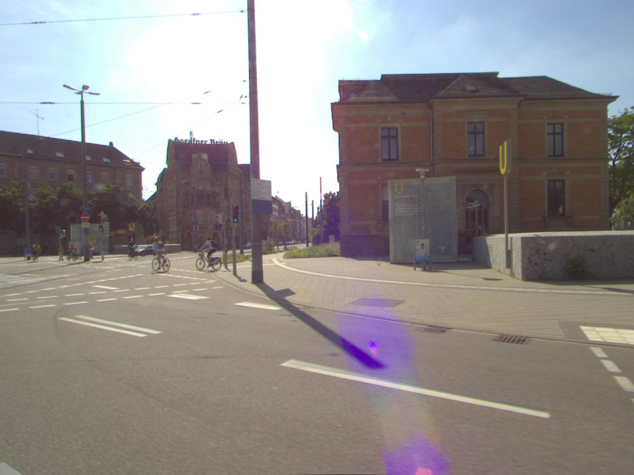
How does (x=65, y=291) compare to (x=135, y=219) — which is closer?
(x=65, y=291)

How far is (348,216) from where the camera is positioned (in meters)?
28.8

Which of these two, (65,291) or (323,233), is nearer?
(65,291)

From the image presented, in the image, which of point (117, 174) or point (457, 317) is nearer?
point (457, 317)

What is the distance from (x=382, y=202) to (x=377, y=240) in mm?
2716

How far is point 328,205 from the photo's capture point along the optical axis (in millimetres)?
72296

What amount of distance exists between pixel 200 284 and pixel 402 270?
8.30 m

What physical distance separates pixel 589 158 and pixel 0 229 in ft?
259

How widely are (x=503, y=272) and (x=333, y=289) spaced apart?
661 centimetres

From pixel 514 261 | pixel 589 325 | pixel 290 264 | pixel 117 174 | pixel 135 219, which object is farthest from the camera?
pixel 117 174

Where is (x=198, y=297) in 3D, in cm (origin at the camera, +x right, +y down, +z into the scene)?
(-342, 167, 1153)

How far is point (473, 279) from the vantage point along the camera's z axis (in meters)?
12.7

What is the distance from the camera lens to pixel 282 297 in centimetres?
1112

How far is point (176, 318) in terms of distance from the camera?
8.14 m

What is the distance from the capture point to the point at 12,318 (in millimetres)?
8228

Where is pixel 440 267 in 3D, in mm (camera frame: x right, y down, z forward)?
(5638, 1313, 17420)

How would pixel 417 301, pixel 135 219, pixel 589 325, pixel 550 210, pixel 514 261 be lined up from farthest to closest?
pixel 135 219 → pixel 550 210 → pixel 514 261 → pixel 417 301 → pixel 589 325

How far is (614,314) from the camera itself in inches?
284

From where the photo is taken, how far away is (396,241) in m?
19.9

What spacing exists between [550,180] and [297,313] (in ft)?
88.5

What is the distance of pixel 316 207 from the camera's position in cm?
7393

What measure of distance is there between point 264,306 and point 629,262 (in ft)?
35.4

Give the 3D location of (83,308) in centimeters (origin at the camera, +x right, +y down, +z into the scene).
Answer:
(-551, 162, 953)
